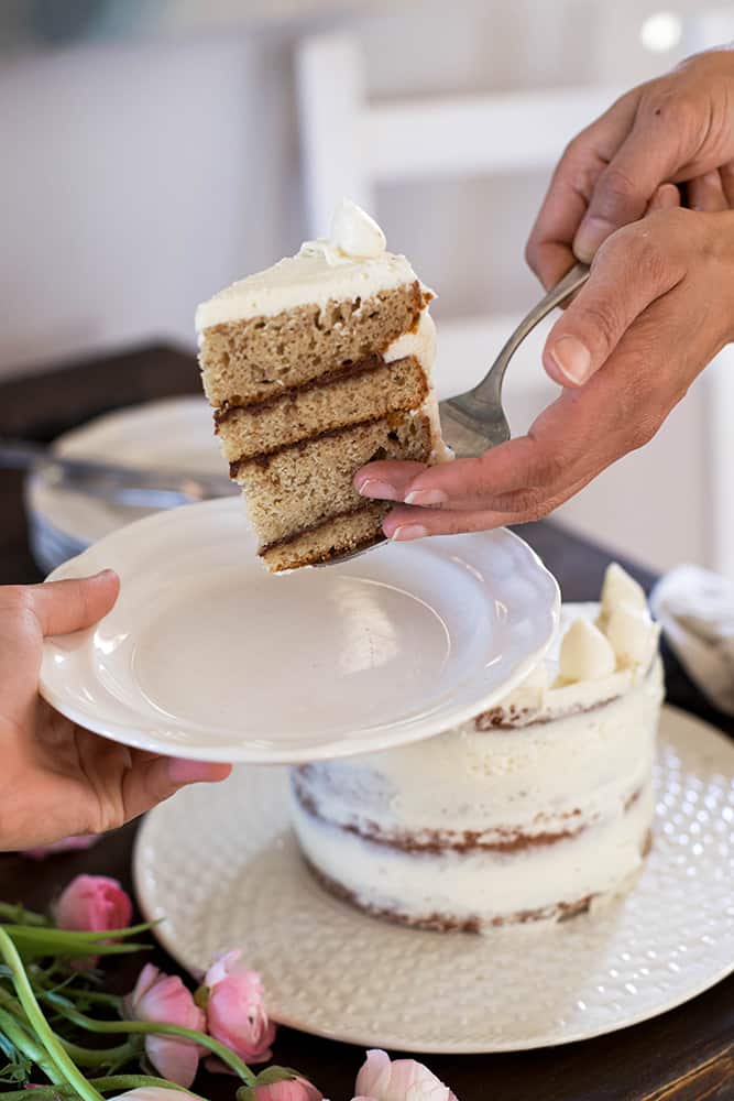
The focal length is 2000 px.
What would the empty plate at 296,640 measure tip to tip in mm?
approximately 182 mm
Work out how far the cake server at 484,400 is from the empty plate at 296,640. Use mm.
approximately 123 mm
